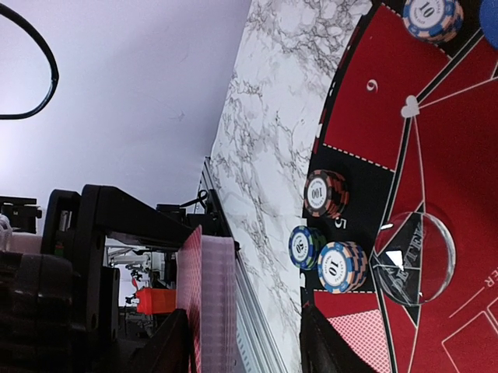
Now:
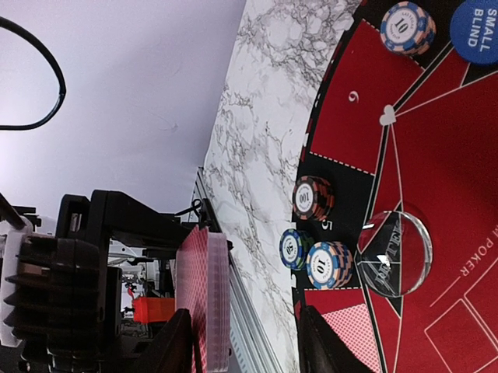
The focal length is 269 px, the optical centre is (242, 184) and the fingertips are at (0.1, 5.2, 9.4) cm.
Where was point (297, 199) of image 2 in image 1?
[309, 194]
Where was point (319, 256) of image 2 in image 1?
[332, 257]
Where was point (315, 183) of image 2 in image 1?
[329, 177]
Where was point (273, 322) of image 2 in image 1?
[279, 322]
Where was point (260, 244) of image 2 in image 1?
[268, 239]
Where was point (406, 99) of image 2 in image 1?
[431, 90]
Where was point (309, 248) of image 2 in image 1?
[320, 247]
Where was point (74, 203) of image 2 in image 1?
[63, 200]
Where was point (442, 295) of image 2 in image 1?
[463, 306]
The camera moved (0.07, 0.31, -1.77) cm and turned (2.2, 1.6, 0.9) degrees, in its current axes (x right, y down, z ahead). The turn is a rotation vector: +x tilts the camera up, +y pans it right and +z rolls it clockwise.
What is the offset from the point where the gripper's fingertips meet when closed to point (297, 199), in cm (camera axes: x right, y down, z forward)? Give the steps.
In image 1: (309, 194)
Lens distortion: small
With the camera's turn undone = (309, 194) rotated by (-2.2, -1.6, -0.9) degrees = (301, 203)
Parallax in x = 301 - 297 = 4 px, too small to triangulate
Estimated depth ≈ 25.2 cm
Right of the camera = (x - centre x) · depth / focal length = (297 - 242) · 25.2 / 269 = 5.2 cm
Down from the camera = (y - centre y) · depth / focal length = (199 - 184) · 25.2 / 269 = 1.4 cm
Offset = (right, down, depth) - fingertips = (5.2, 1.4, 25.2) - (0.1, 5.2, 9.4) = (5.1, -3.8, 15.8) cm
Is that point where the fingertips would close? no
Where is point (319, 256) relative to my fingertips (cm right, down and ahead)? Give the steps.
In image 1: (332, 257)
Lens distortion: too large to triangulate
Estimated depth ≈ 21.0 cm
Right of the camera ≈ 6.3 cm
Down from the camera ≈ 6.0 cm
Offset = (right, down, depth) - fingertips = (6.3, 6.0, 21.0) - (0.1, 5.2, 9.4) = (6.2, 0.8, 11.6) cm
Is that point where the fingertips would close? no
